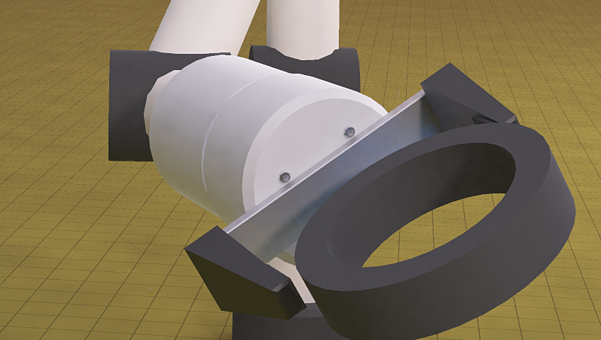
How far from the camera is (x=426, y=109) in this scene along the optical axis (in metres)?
0.650

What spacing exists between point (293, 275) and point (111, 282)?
205mm

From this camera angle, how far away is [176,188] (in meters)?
0.734

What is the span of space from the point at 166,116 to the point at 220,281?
0.450 feet

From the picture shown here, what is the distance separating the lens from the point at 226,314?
3.413 ft

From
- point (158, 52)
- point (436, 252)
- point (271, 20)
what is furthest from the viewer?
point (271, 20)

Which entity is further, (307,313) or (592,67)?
(592,67)

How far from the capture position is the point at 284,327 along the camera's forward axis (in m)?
0.937

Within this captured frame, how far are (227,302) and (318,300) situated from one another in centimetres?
7.1

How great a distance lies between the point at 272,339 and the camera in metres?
0.941

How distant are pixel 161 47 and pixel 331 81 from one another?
0.454 ft

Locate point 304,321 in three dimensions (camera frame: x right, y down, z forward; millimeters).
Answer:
(2, 92, 937)

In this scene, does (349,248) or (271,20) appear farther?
(271,20)

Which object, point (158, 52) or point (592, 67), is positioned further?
point (592, 67)

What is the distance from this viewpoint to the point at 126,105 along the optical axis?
788 mm

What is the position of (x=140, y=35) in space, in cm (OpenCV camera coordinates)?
(-25.8, -21.7, 248.0)

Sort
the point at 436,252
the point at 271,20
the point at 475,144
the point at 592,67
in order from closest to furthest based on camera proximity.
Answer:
1. the point at 436,252
2. the point at 475,144
3. the point at 271,20
4. the point at 592,67

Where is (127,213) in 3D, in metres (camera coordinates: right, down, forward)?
(-0.147, 0.037, 1.307)

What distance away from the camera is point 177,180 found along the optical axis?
720 mm

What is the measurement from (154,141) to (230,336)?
0.944 ft

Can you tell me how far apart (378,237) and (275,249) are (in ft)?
0.169

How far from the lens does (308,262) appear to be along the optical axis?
0.564 m

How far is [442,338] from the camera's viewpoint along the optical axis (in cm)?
100.7
